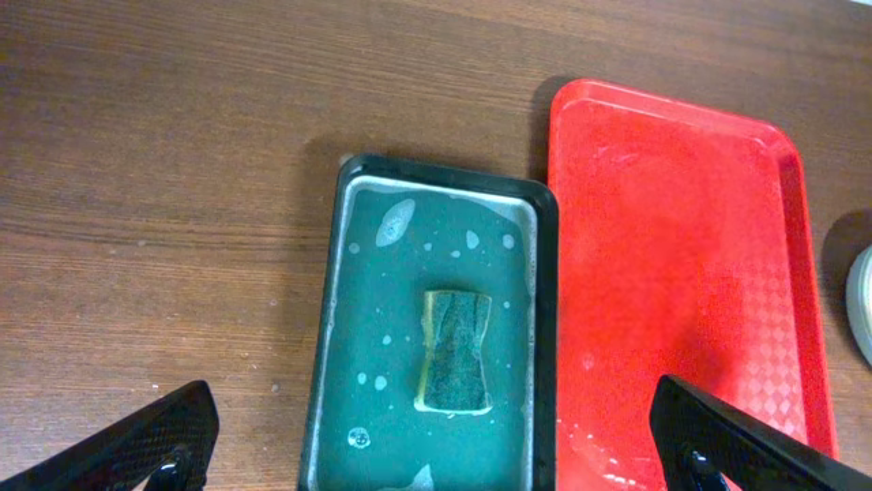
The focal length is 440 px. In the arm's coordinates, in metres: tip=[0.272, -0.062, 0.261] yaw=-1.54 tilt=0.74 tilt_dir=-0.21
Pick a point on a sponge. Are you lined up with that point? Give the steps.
Sponge: at (453, 389)
Spot straight below the gripper: (362, 374)
Error right in the picture ≈ 0.072 m
Error up in the picture ≈ -0.010 m
Picture right, in the arm's axes = (cos(yaw), sin(yaw)) = (cos(-1.54), sin(-1.54)) = (0.031, -1.000)
Picture up, in the arm's axes = (-sin(yaw), cos(yaw)) = (1.000, 0.031)
Move = error right · picture right + error up · picture up = 0.072 · (0.031, -1.000) + (-0.010) · (1.000, 0.031) = (-0.008, -0.072) m
Goal = tip + move = (0.272, -0.062) + (-0.008, -0.072) = (0.264, -0.134) m
Distance to move = √((-0.008)² + (-0.072)²) = 0.072 m
Lined up (within 0.02 m)? 0.072 ≥ 0.02, so no
